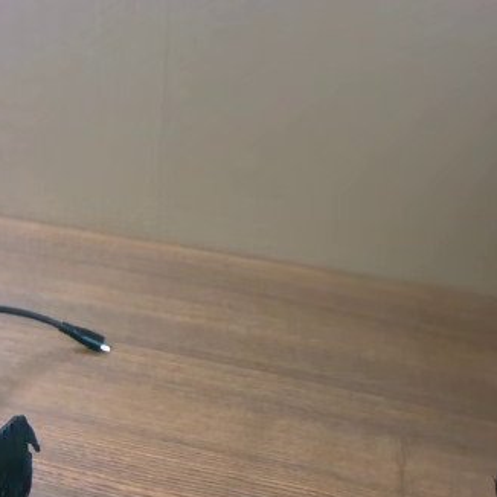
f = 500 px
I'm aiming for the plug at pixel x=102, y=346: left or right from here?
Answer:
left
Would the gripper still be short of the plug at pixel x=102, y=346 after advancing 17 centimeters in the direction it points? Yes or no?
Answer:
yes
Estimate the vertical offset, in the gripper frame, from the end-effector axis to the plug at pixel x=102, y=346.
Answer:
down 16.3 centimeters
